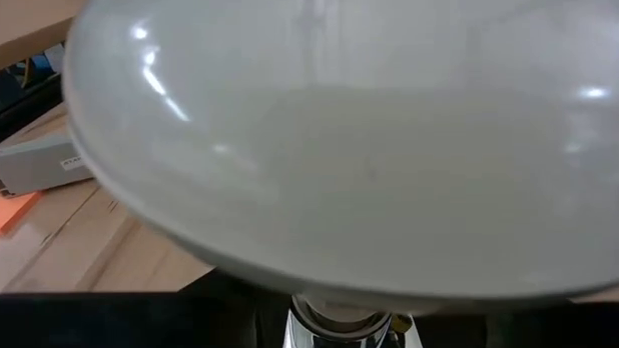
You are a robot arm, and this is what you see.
Of the spot at pixel column 15, row 48 and the spot at pixel column 146, row 247, the one sitting further away is the spot at pixel column 15, row 48.
Comparing the spot at pixel column 135, row 329 and the spot at pixel column 96, row 274, the smaller distance from the camera belongs to the spot at pixel column 135, row 329.
Looking at the spot at pixel column 159, row 272 and the spot at pixel column 57, row 224, the one further back is the spot at pixel column 57, row 224.
